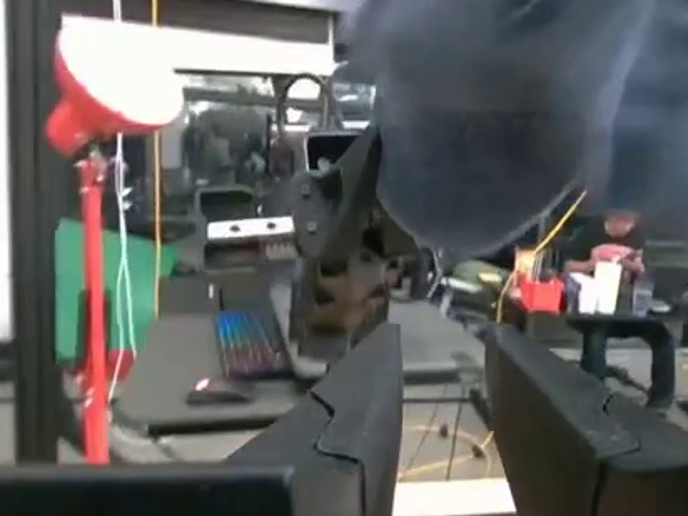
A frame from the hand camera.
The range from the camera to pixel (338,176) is 30.8 centimeters.
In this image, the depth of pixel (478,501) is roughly 90.2 centimeters.
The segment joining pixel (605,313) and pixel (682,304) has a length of 43.3 centimeters.
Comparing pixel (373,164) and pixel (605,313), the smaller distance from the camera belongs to pixel (373,164).
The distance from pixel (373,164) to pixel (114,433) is 94.8 centimeters.
